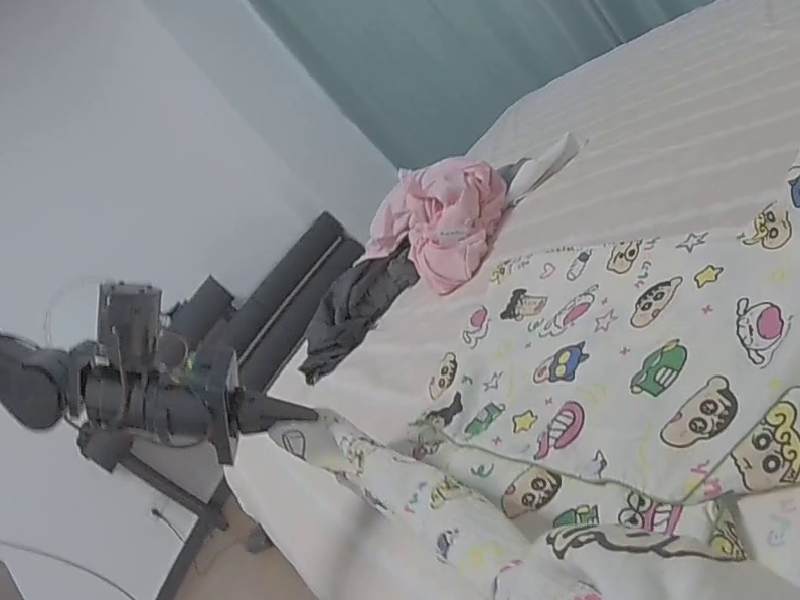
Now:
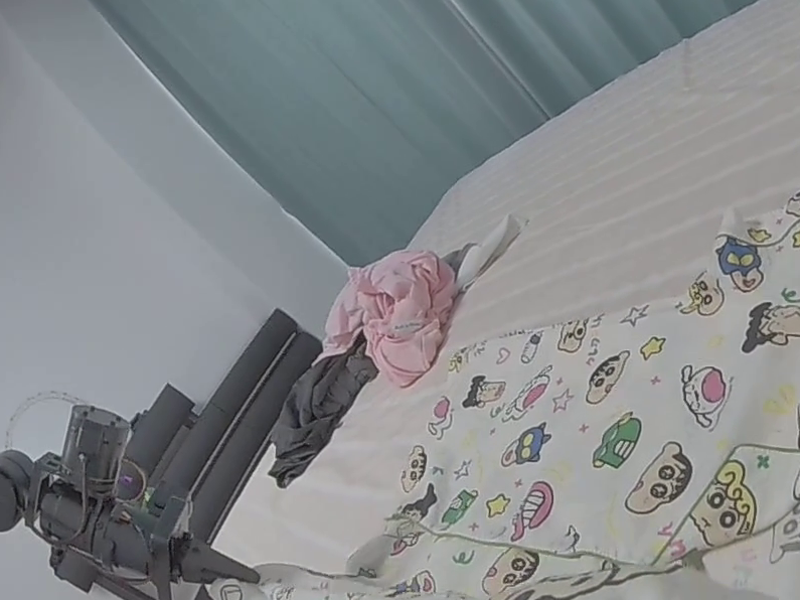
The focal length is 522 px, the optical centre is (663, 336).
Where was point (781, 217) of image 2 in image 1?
out of view
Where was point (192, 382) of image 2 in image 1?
[234, 276]
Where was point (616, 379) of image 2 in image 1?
[665, 304]
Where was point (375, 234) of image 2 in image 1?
[431, 143]
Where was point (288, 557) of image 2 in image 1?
[309, 453]
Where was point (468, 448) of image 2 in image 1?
[501, 360]
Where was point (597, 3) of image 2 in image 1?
out of view
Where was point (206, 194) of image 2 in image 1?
[265, 93]
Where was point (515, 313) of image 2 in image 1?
[566, 229]
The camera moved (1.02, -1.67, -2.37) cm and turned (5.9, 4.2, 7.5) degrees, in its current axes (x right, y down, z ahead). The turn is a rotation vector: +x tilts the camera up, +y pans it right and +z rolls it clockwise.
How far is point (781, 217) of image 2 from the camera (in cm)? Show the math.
Match in image 1: out of view, so can't triangulate
Depth ≈ 44.6 cm
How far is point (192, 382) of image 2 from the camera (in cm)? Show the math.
Match in image 1: (234, 276)
Lens distortion: too large to triangulate
Depth ≈ 193.8 cm
